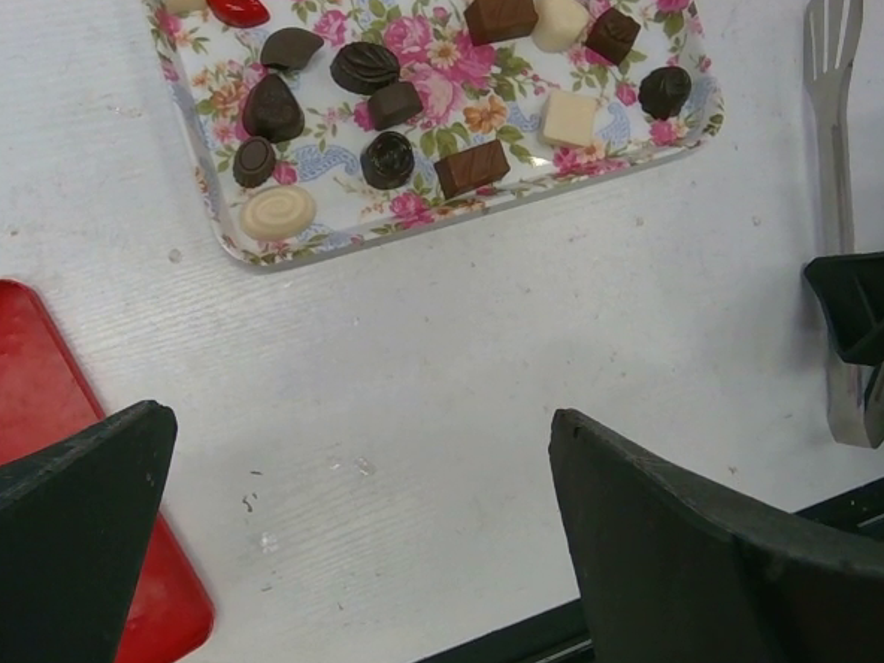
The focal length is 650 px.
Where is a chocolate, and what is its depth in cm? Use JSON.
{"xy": [390, 153], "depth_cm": 33.0}
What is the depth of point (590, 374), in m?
0.365
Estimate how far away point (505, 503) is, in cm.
35.4
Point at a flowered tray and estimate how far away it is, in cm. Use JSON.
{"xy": [487, 84], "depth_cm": 35.5}
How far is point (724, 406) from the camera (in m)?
0.380
